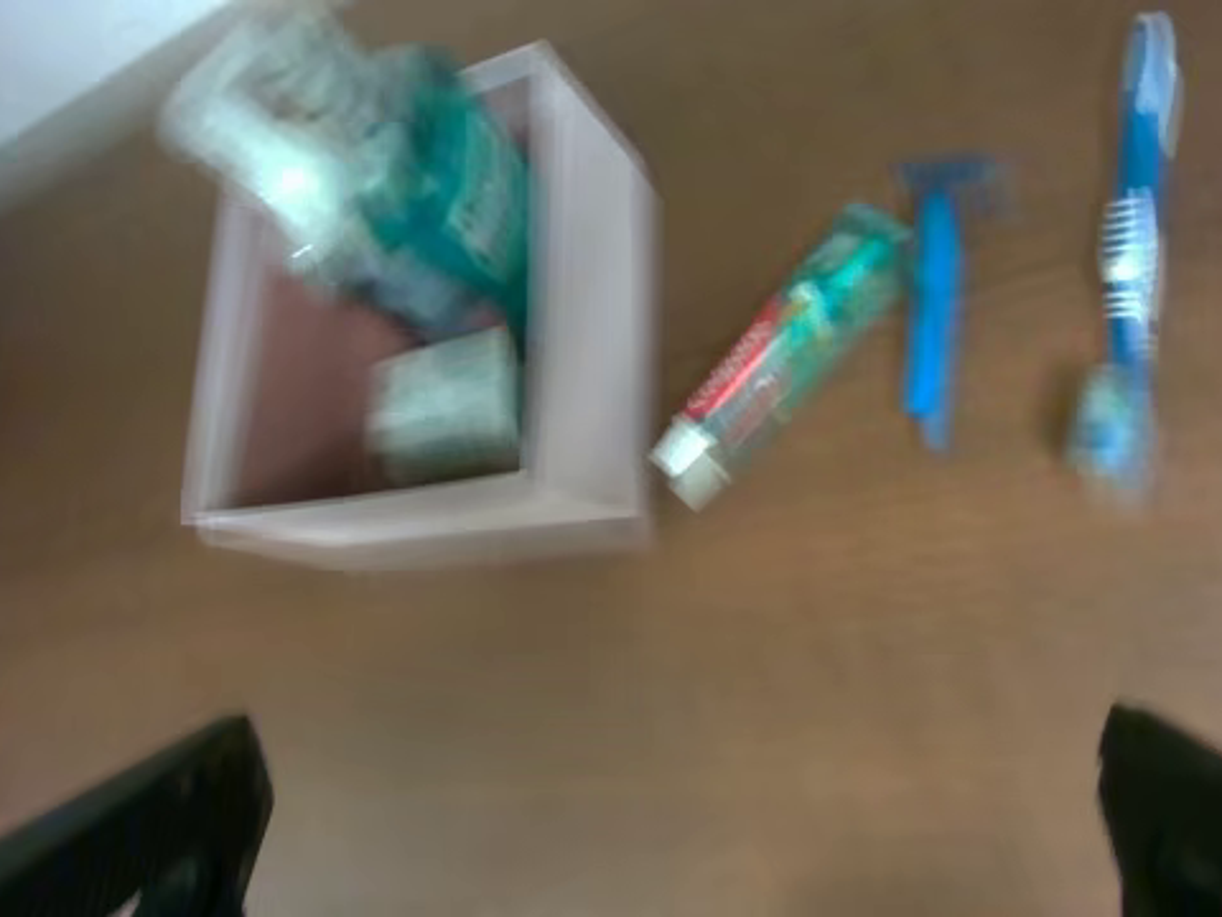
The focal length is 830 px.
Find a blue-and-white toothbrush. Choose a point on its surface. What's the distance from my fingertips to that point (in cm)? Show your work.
Where the fingertips would meet: pixel (660, 759), depth ~ 9.5 cm
Blue-and-white toothbrush: pixel (1113, 431), depth ~ 28.9 cm
Ahead = object depth - fingertip depth = 28.9 - 9.5 = 19.4 cm
Right of the fingertips ~ 15.9 cm
Down from the fingertips ~ -4.3 cm
Straight-line distance = sqrt(ahead**2 + right**2 + down**2) = sqrt(19.4**2 + 15.9**2 + (-4.3)**2) = 25.4 cm
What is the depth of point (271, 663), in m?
0.463
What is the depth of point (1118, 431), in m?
0.289
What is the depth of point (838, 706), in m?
0.326
